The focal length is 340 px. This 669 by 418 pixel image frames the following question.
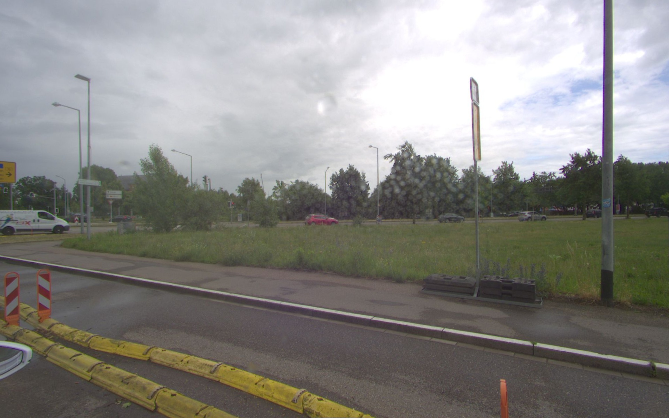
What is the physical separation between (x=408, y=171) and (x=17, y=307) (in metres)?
41.0

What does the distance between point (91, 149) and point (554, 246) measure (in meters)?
22.5

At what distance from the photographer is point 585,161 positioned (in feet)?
171

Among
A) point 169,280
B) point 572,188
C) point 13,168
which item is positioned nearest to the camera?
point 169,280

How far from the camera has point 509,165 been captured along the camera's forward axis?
261ft

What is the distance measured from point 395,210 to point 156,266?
65.6 meters

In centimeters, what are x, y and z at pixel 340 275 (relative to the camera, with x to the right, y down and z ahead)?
(12, 132, 793)

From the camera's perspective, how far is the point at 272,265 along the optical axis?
907 cm

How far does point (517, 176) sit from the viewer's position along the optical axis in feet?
258

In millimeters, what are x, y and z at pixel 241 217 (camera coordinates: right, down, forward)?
(-18766, 427, 69149)

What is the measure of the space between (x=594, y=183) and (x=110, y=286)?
62236mm

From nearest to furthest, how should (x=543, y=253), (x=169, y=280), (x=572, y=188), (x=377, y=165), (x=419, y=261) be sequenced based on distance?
(x=169, y=280), (x=419, y=261), (x=543, y=253), (x=377, y=165), (x=572, y=188)

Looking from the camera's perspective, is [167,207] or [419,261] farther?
[167,207]

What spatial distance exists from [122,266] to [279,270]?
15.8 ft

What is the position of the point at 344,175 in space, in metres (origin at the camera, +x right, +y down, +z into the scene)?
(1.95, -7.57, 66.92)

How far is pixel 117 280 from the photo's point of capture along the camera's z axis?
27.4 ft

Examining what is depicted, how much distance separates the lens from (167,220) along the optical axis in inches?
928

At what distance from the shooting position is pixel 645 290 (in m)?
5.48

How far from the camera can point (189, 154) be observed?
163ft

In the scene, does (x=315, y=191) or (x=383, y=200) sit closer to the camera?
(x=315, y=191)

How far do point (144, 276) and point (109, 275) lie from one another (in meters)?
1.21

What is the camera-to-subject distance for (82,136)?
27.3 meters

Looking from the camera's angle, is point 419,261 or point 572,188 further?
point 572,188
